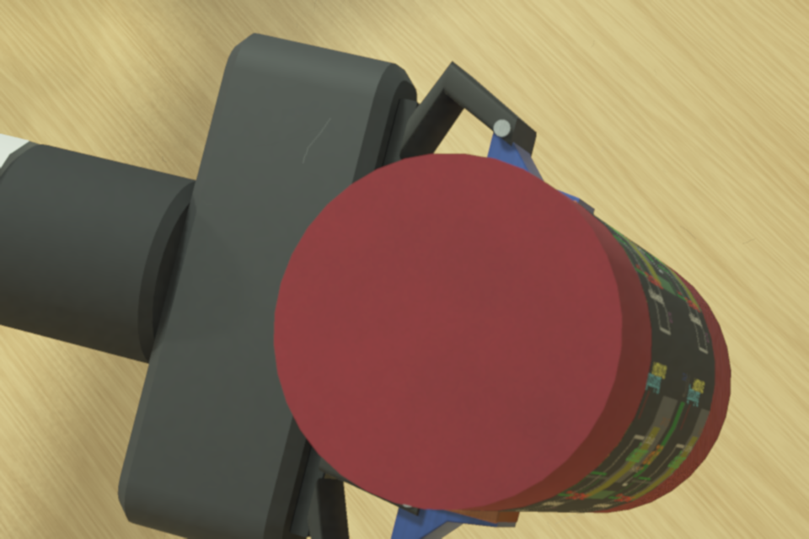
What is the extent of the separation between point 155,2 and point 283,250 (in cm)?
48.5

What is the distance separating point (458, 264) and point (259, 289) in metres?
0.160

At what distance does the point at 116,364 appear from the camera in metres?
1.000

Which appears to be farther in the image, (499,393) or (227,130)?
(227,130)

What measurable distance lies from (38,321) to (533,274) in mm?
218

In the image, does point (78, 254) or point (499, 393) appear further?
point (78, 254)

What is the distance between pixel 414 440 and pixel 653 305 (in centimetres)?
7.3

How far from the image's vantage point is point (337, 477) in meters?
0.663

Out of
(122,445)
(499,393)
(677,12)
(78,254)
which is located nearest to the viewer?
(499,393)

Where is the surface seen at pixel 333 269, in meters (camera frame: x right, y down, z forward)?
(-0.015, 0.000, 0.527)

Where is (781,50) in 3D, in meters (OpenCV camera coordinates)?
(0.171, -0.099, 1.111)

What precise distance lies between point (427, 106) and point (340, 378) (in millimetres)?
160

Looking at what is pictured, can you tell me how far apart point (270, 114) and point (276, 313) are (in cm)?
15.5

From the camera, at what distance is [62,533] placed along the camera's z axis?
0.948m

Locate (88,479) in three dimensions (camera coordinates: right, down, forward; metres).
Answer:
(-0.124, 0.083, 0.964)

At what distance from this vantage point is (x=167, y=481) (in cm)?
67.2

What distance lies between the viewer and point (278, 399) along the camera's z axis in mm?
666

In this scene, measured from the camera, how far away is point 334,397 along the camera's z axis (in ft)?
1.718

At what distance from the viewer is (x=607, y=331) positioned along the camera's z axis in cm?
51.0

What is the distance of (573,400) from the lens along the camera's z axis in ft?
1.675

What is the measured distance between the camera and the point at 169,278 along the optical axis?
681 millimetres

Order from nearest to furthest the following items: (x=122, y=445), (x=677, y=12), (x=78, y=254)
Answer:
(x=78, y=254) < (x=122, y=445) < (x=677, y=12)

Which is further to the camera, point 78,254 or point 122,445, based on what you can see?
point 122,445
